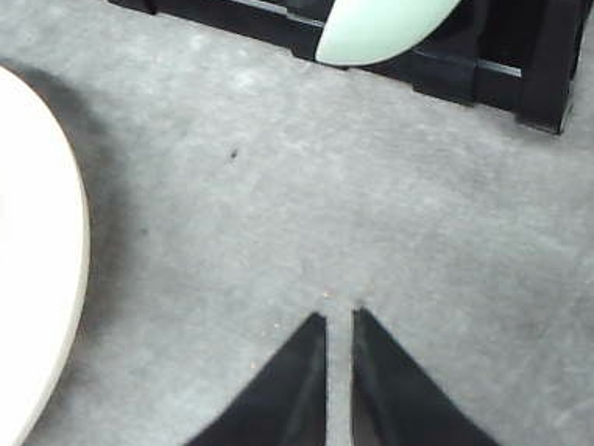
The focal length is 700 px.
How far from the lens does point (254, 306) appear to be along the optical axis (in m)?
0.250

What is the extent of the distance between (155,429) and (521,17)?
0.185 meters

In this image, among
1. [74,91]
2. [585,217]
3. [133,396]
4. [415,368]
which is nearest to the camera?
[415,368]

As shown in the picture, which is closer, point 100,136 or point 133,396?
point 133,396

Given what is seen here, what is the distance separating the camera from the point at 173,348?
0.253 metres

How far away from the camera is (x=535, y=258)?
0.755 feet

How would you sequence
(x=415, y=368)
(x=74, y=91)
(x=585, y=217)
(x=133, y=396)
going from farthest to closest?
(x=74, y=91), (x=133, y=396), (x=585, y=217), (x=415, y=368)

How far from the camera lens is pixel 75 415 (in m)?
0.254

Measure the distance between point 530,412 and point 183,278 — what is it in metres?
0.126

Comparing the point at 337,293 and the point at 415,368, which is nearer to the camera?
the point at 415,368

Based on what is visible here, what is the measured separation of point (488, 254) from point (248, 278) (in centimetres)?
8.4

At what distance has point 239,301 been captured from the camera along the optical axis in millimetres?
252

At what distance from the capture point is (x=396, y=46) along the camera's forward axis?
177mm

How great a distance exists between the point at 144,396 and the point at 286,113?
114 millimetres

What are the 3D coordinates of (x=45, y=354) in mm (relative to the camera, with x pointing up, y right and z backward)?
(-43, -83, -245)

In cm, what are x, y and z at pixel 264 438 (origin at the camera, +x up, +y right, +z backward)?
(-2.5, -0.4, -8.4)

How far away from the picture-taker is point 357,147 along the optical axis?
25.9 cm

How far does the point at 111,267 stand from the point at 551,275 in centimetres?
15.7

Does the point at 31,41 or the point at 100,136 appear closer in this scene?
the point at 100,136

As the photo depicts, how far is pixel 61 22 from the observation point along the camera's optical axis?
316 mm

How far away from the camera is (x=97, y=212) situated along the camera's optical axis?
279 mm

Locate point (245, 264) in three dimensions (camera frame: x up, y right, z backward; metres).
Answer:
(-0.015, -0.018, -0.256)

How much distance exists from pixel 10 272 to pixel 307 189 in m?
0.118
